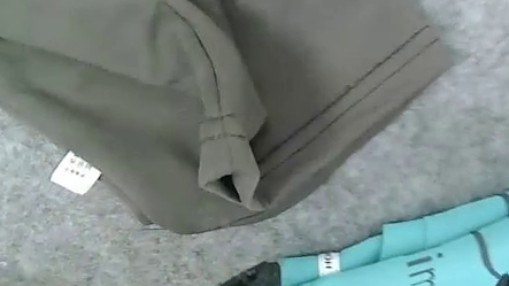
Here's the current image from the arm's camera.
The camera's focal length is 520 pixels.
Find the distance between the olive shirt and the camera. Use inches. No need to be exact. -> approximately 8 in
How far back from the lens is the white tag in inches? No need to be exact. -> approximately 9 in
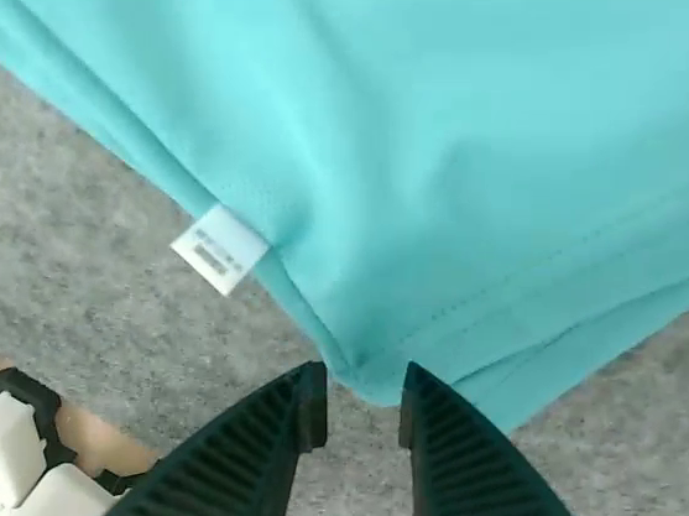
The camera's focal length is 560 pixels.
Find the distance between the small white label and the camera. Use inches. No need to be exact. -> approximately 5 in
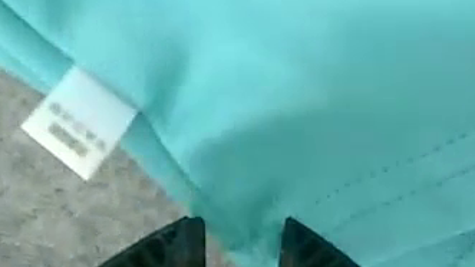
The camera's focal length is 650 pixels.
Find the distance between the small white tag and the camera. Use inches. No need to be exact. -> approximately 5 in
